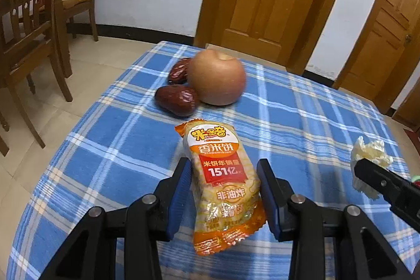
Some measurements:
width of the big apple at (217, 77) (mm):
74
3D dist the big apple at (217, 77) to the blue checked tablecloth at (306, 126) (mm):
146
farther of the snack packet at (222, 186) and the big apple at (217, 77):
big apple
